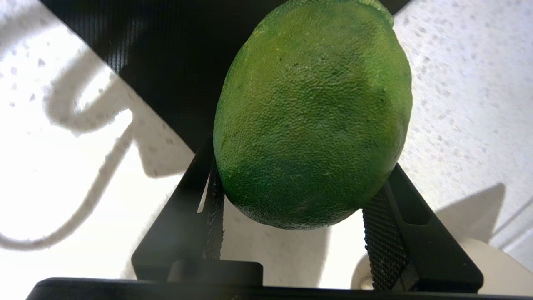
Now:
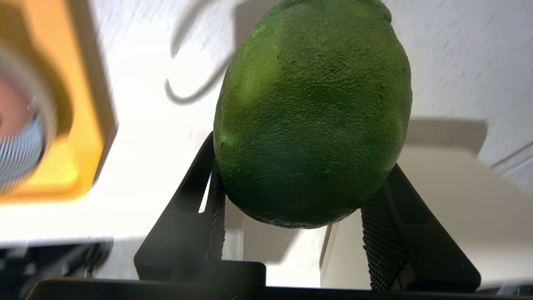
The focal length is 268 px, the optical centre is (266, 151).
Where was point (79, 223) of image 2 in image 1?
out of view
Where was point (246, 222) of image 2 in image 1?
out of view
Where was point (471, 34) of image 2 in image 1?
[471, 121]
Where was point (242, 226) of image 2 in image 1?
out of view
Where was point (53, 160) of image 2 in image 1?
out of view
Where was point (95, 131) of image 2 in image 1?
out of view
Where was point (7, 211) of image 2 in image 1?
out of view
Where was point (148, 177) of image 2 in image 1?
out of view
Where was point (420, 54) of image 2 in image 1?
[416, 167]
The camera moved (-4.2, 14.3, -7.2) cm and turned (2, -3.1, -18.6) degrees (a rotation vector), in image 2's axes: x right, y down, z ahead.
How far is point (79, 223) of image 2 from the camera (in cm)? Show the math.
Match in image 1: out of view, so can't triangulate
Depth: about 28.8 cm
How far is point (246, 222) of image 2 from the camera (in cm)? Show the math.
Match in image 1: out of view, so can't triangulate
Depth: about 32.7 cm
